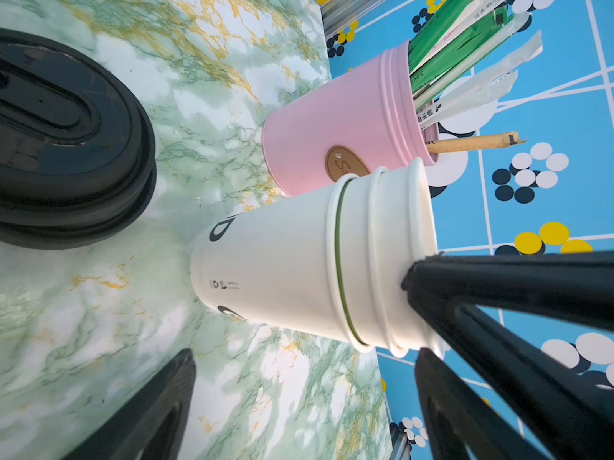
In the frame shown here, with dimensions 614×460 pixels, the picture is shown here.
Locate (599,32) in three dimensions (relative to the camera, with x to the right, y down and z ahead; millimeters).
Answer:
(345, -217, 292)

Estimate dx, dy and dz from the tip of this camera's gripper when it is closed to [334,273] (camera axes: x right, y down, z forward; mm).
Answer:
(14, -28, 13)

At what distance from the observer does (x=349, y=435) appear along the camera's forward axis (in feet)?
1.13

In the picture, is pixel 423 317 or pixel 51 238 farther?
pixel 51 238

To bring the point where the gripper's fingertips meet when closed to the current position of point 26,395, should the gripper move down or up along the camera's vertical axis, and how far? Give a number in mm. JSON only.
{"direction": "down", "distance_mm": 30}

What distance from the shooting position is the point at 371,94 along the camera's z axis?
0.20 meters

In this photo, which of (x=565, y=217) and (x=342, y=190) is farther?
(x=565, y=217)

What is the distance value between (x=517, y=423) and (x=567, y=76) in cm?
44.2

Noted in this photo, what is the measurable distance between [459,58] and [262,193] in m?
0.22

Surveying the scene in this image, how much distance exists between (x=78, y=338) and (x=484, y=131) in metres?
0.48

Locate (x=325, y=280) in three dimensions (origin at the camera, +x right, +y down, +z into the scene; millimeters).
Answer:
(8, 20, 113)

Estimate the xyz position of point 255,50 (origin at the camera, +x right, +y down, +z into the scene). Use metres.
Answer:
(-0.059, -0.193, 0.283)

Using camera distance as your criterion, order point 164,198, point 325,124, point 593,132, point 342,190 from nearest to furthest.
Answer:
1. point 342,190
2. point 164,198
3. point 325,124
4. point 593,132

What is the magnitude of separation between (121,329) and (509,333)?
0.20 meters

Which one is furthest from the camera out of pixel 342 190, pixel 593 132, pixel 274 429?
pixel 593 132

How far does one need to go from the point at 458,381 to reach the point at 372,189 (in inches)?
2.62

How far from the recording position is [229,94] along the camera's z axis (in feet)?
0.81

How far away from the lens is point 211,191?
22.0 centimetres

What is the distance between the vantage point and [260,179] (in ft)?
0.88

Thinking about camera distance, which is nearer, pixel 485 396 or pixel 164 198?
pixel 164 198

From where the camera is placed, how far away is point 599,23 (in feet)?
0.95

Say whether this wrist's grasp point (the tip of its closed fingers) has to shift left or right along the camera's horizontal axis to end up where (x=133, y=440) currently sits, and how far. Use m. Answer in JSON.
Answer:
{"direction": "left", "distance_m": 0.040}

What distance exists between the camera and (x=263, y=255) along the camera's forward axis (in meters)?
0.14

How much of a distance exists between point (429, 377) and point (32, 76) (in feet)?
0.63

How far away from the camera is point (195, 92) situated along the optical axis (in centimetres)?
21.6

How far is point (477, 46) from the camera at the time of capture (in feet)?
0.72

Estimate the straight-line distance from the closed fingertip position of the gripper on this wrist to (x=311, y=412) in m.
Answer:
0.24
